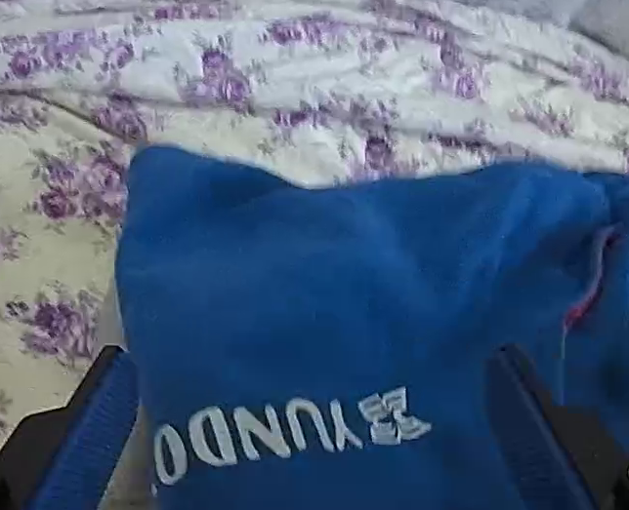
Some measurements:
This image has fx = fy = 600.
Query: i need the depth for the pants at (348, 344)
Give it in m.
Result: 0.160m.
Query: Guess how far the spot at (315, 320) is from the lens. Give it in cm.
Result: 16.2cm.
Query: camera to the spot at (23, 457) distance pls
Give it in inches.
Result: 3.0in.
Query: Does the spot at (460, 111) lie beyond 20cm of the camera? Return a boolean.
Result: True
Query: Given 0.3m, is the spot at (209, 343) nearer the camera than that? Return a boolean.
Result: True
